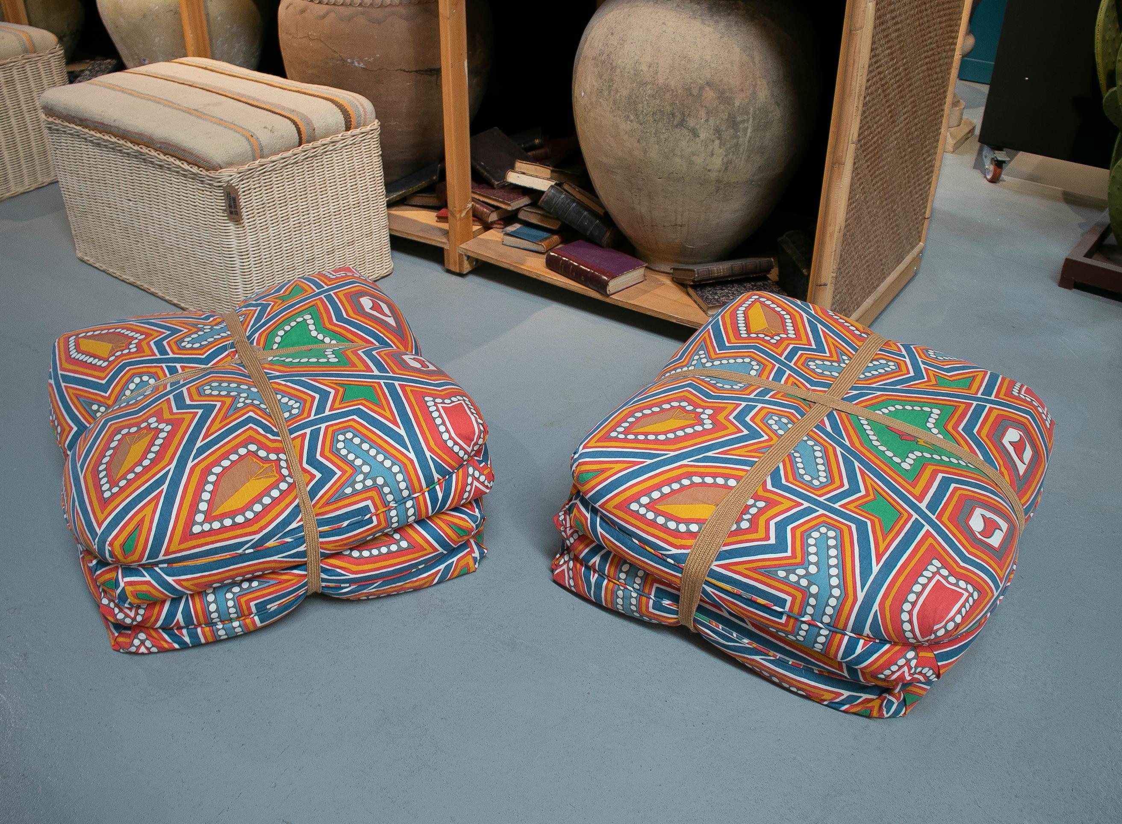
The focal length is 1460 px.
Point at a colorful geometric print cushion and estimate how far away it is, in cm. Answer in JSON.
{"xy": [809, 502], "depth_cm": 204.8}
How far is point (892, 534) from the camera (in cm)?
201.7
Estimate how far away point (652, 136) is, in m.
2.666
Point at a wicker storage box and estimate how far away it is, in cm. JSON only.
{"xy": [221, 203], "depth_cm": 268.3}
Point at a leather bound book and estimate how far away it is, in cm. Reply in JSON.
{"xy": [722, 269], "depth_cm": 281.5}
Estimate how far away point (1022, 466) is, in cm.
215.5
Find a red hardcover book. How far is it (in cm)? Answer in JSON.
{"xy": [596, 266], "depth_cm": 285.3}
